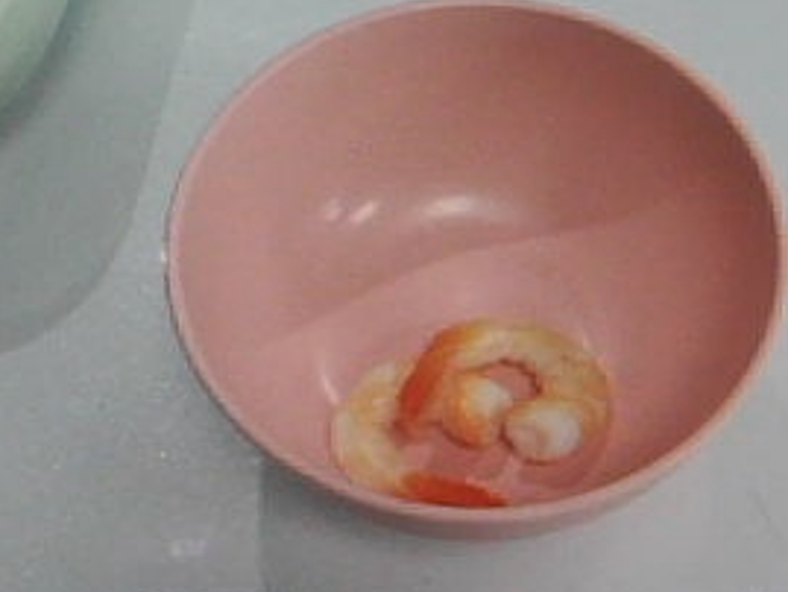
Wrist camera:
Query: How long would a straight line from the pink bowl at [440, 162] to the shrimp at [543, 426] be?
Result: 7.6 cm
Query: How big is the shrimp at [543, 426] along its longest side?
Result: 4.7 cm
